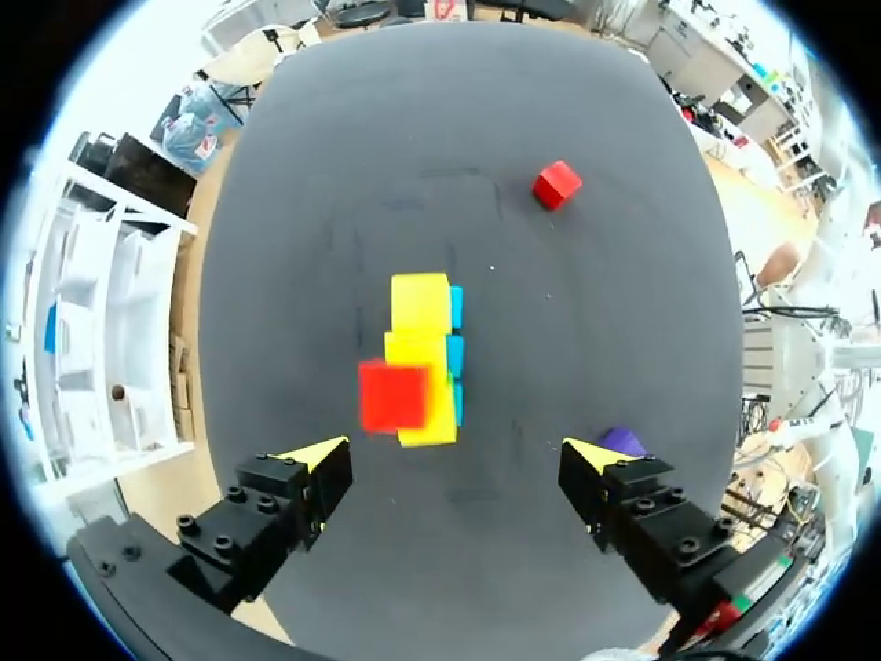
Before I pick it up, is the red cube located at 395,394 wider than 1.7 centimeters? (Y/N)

Y

